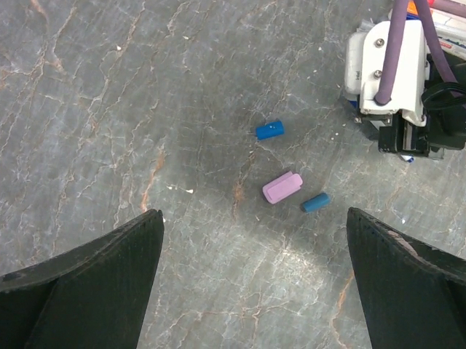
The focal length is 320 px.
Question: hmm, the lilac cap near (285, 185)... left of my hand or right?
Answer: right

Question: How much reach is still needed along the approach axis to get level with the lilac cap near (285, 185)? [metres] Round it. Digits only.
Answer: 0.14

